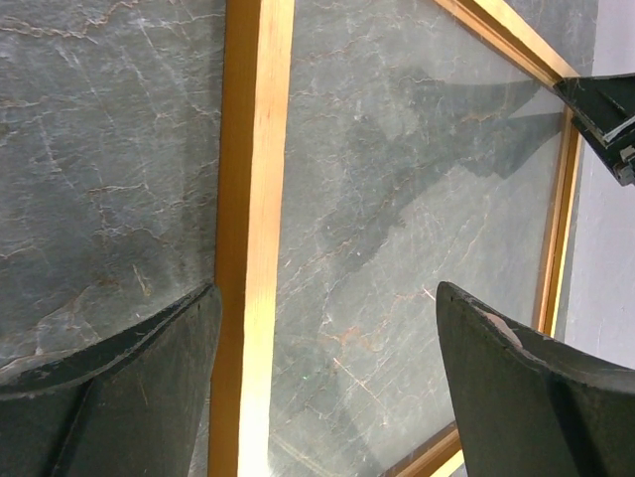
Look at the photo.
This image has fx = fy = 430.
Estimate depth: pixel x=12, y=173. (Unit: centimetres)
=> 11.8 centimeters.
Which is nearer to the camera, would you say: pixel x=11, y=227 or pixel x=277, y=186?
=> Pixel x=11, y=227.
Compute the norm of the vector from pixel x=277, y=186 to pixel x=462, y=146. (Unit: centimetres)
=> 18.3 centimeters.
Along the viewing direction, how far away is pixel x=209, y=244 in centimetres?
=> 16.5 centimeters.
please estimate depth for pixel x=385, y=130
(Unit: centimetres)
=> 23.3 centimeters.
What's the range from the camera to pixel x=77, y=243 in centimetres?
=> 13.2 centimeters.
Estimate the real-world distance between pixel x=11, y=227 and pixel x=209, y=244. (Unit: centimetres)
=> 6.3 centimeters.
